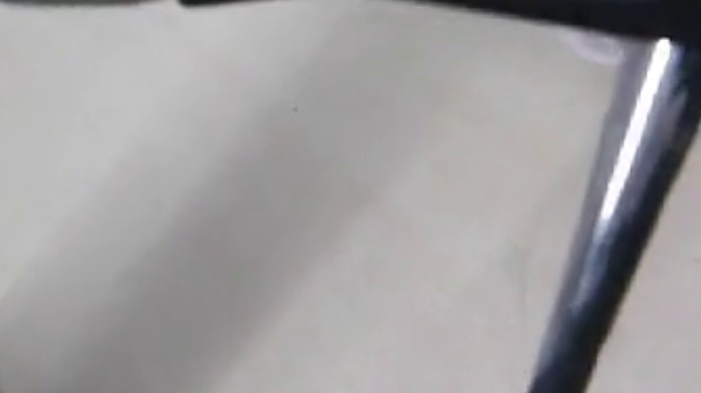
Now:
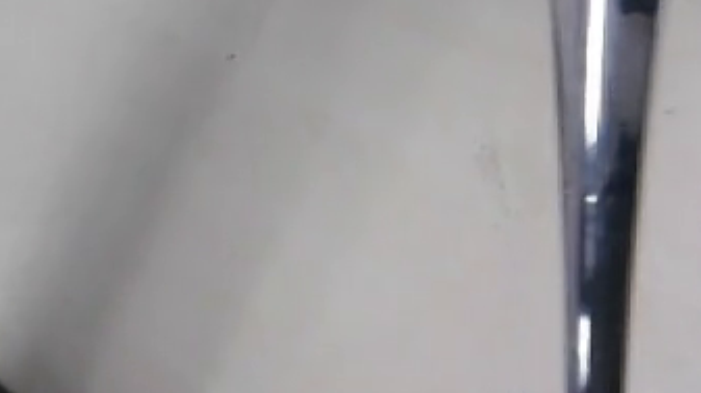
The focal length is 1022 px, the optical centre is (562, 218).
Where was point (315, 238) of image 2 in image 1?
[329, 298]
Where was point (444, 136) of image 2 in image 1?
[477, 231]
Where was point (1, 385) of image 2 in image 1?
out of view
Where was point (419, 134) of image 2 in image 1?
[454, 224]
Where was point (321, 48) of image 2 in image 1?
[379, 123]
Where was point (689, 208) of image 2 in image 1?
[697, 355]
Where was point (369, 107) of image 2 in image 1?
[412, 187]
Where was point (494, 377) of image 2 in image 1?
out of view
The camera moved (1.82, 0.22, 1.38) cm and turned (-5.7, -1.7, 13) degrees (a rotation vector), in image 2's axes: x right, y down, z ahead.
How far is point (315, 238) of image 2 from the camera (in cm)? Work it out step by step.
Match in image 1: (329, 298)
Lens distortion: small
Corrected for the turn = (329, 298) rotated by (5.7, 1.7, -13) degrees = (374, 243)
Parallax in x = 374 − 315 = 59 px
Pixels from centre = 374 − 562 = -188 px
Depth = (focal length × move right − pixels from centre × move ahead) ÷ parallax = (1022 × 1.82 − (-188) × 1.38) ÷ 59 = (1860.04 − (-259.44)) ÷ 59 = 2119.48 ÷ 59 = 35.9 cm
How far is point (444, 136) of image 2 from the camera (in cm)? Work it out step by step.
Match in image 1: (477, 231)
Lens distortion: small
Corrected for the turn = (477, 231) rotated by (5.7, 1.7, -13) degrees = (501, 145)
Parallax in x = 501 − 444 = 57 px
Pixels from centre = 501 − 562 = -61 px
Depth = (focal length × move right − pixels from centre × move ahead) ÷ parallax = (1022 × 1.82 − (-61) × 1.38) ÷ 57 = (1860.04 − (-84.18)) ÷ 57 = 1944.22 ÷ 57 = 34.1 cm
